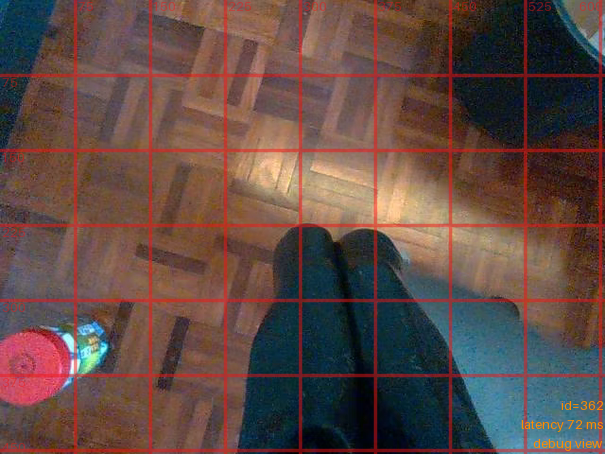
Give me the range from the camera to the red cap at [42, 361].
~508 millimetres
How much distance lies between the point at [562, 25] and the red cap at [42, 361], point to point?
~722 millimetres
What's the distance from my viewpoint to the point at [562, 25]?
~366 millimetres
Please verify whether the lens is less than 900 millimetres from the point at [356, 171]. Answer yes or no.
yes
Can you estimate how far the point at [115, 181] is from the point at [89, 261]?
~141 millimetres
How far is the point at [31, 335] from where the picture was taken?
~509 millimetres
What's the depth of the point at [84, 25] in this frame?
~657 millimetres
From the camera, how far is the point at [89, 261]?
~638 millimetres
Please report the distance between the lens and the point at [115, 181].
~644 millimetres
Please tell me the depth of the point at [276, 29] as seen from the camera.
~658 millimetres
